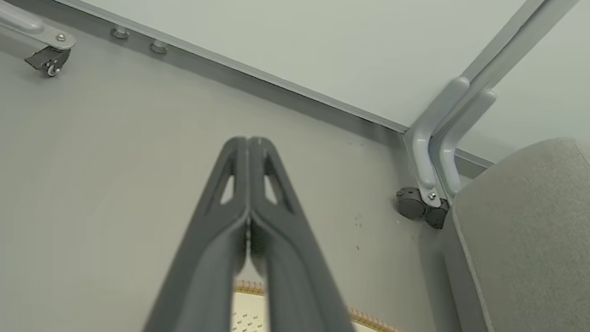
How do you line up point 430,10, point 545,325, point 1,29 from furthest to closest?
point 430,10 → point 1,29 → point 545,325

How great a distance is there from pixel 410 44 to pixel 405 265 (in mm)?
414

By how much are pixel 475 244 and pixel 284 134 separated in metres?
0.396

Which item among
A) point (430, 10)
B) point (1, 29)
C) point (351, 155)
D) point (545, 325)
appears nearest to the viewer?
point (545, 325)

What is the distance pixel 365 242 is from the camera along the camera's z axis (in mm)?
793

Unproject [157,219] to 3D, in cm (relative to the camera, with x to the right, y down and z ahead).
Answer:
(-20.7, 8.1, 62.3)

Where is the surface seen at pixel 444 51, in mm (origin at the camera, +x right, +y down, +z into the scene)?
(288, -223, 837)

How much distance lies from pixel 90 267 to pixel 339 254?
402mm

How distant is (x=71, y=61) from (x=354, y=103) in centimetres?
58.7

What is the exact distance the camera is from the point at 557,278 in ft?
1.853

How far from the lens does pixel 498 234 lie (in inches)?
26.26

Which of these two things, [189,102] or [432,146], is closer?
[189,102]

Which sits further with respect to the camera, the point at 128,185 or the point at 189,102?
the point at 189,102

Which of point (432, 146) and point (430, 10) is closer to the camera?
point (430, 10)

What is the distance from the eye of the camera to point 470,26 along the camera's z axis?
2.627ft

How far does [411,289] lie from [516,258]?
19.7 cm

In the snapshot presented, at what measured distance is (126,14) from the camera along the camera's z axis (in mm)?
756

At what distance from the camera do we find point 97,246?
556 millimetres

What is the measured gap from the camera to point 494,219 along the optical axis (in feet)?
2.252

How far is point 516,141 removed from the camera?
1005 millimetres

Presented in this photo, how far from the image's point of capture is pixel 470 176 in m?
1.013

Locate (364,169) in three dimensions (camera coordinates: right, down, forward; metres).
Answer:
(0.148, 0.006, 0.928)

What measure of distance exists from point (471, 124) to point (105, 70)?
76.9 centimetres
